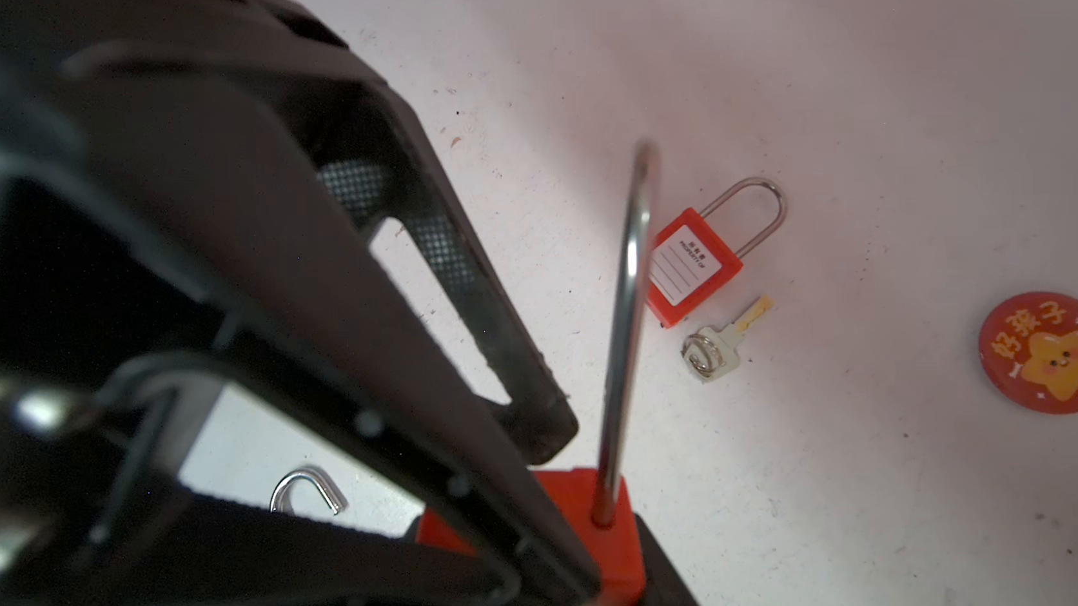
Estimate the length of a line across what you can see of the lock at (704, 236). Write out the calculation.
True size ≈ 3.9 cm
Edge pixels: (683, 211), (736, 273)
Size in pixels = √((736 - 683)² + (273 - 211)²) = 82 px
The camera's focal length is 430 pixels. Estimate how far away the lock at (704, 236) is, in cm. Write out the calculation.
Distance from the camera = focal length × true size / size in pixels = 430 × 3.9 / 82 = 20.5 cm
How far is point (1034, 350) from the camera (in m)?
0.190
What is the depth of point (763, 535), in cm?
20.7
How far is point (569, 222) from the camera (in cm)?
25.6
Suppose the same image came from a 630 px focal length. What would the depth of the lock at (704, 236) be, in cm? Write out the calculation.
Distance from the camera = focal length × true size / size in pixels = 630 × 3.9 / 82 = 30.0 cm
